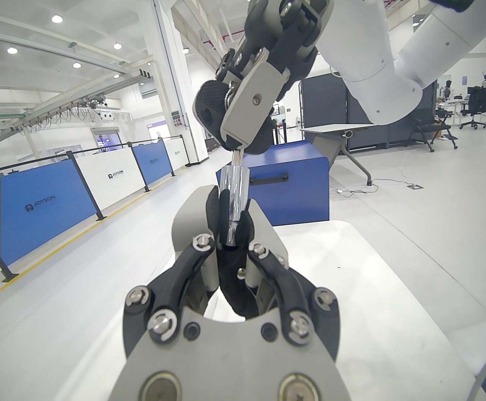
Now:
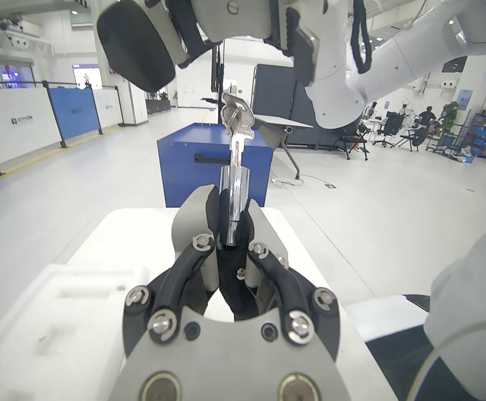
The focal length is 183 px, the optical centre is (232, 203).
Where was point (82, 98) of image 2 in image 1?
[157, 149]
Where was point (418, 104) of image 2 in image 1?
out of view
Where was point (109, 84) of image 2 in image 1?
[176, 134]
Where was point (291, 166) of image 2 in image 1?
[359, 172]
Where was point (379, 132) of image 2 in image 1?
[463, 113]
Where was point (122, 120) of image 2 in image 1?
[188, 161]
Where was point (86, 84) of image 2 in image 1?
[159, 138]
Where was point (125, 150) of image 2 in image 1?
[193, 186]
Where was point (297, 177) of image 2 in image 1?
[369, 183]
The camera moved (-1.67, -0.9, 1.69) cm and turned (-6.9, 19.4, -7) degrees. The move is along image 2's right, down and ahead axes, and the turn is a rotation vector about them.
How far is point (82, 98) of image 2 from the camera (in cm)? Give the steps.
Same point in image 1: (157, 149)
Lens distortion: too large to triangulate
Depth by eye ≈ 388.8 cm
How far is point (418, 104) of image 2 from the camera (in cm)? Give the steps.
Same point in image 1: out of view, so can't triangulate
Depth by eye ≈ 468.0 cm
